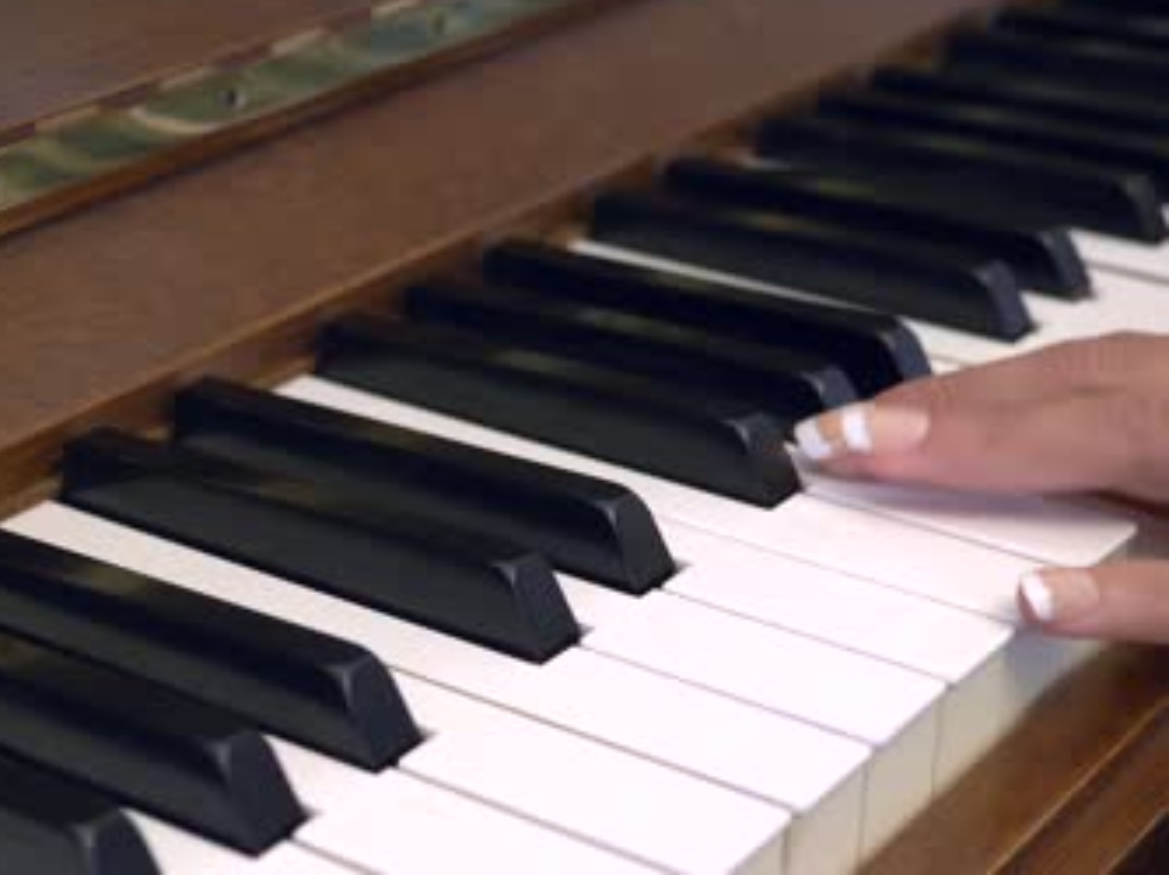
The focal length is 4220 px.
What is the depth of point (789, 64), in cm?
88.8
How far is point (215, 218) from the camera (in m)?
0.743
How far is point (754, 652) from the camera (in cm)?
64.6
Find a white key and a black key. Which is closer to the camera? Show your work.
White key: at (813, 547), depth ≈ 68.3 cm
Black key: at (36, 705), depth ≈ 61.9 cm
Depths: 61.9 < 68.3
Closer to the camera: black key
